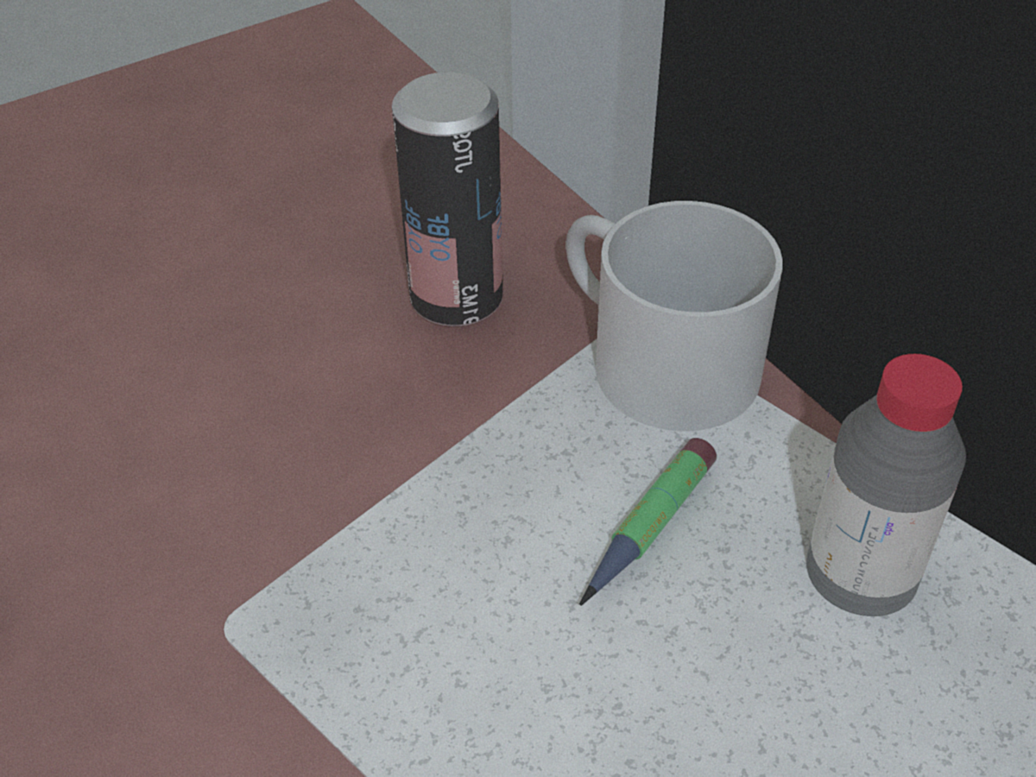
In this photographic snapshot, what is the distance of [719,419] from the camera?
638mm

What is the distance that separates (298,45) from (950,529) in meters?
0.577

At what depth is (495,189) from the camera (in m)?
0.645

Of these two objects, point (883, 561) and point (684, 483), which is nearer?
point (883, 561)

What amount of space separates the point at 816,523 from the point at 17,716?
35.6cm

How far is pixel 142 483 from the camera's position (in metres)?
0.621

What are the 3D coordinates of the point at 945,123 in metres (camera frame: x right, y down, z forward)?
(0.321, -0.199, 0.940)

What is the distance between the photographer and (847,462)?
0.511 m

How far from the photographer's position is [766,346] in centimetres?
63.2

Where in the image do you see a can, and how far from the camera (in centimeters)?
(450,196), 63.0 centimeters

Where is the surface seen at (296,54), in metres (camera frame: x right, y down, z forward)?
(-0.159, -0.240, 0.901)

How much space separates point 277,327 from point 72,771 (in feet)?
0.889

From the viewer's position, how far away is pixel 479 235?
0.653 meters

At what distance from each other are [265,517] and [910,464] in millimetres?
300

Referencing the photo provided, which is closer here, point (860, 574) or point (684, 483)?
point (860, 574)

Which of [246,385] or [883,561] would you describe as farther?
[246,385]

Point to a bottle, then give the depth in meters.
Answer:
(888, 489), 0.500 meters

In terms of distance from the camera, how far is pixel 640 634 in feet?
1.821

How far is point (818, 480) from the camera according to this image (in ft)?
2.021
